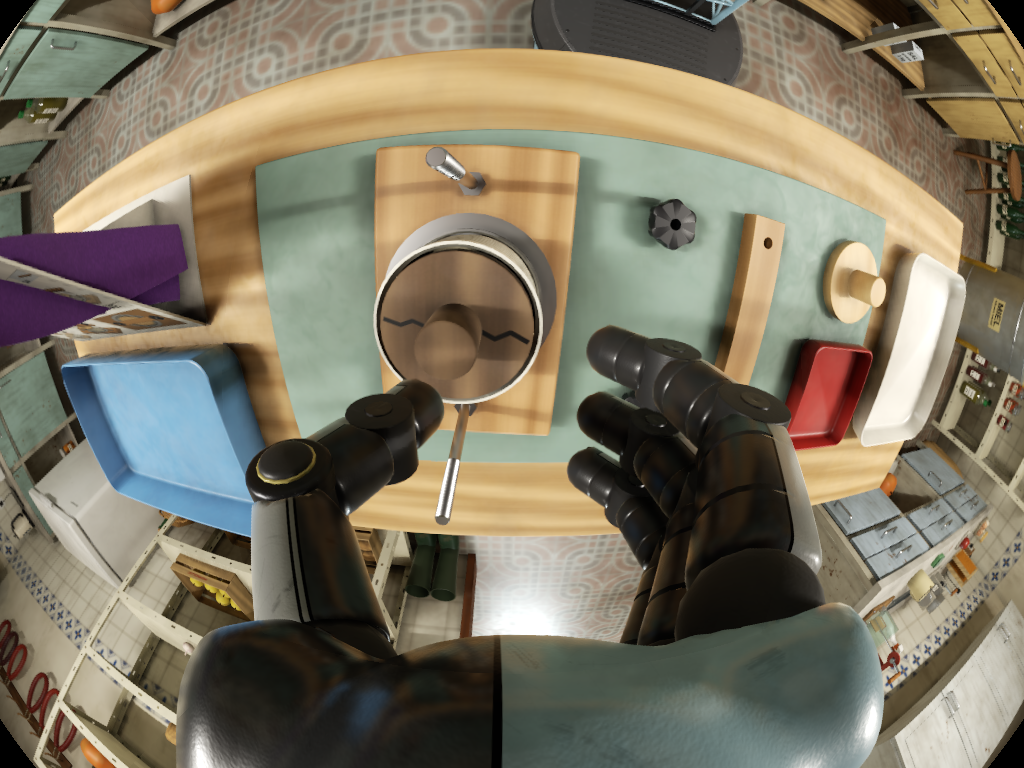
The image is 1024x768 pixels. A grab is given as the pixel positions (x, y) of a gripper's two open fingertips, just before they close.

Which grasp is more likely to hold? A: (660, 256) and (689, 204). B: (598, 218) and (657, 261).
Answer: A

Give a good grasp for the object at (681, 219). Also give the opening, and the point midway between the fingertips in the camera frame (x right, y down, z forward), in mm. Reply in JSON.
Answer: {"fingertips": [[663, 259], [668, 188]], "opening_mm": 68, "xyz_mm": [142, -147, 297]}

